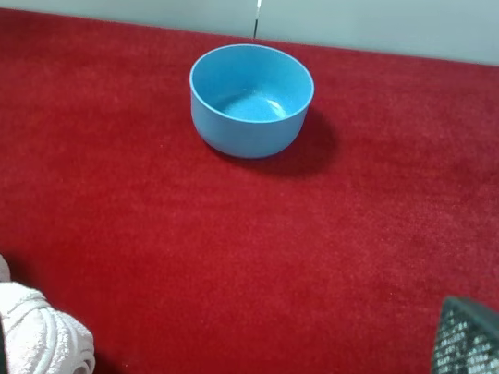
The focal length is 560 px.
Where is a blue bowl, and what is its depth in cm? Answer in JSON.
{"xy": [251, 90], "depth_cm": 57.8}
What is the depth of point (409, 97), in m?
0.603
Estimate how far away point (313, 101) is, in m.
0.588
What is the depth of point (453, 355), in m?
0.108
